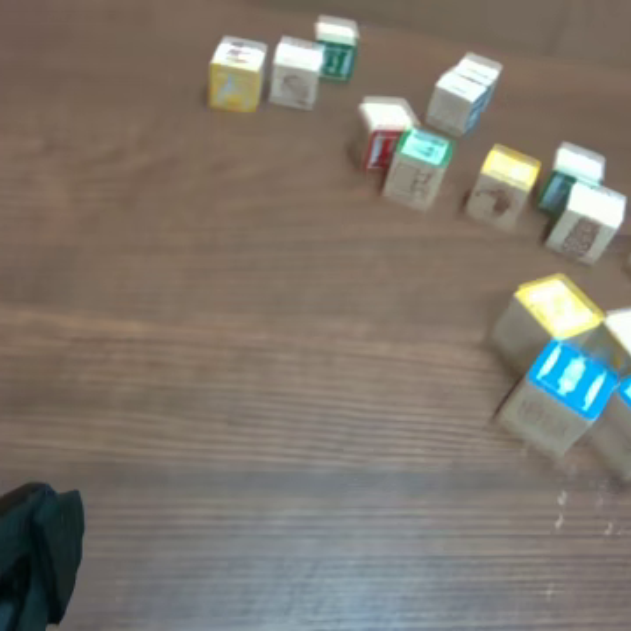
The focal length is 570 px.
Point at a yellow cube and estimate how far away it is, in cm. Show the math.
Position in the image: (241, 53)
Edge pixels: (232, 109), (240, 39)
Span in pixels = √((240 - 232)² + (109 - 39)²) = 70 px
Actual span ≈ 4.5 cm
Distance = focal length × actual span / span in pixels = 570 × 4.5 / 70 = 36.6 cm
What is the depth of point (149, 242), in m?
0.27
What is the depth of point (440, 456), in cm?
22.3
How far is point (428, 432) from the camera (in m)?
0.23
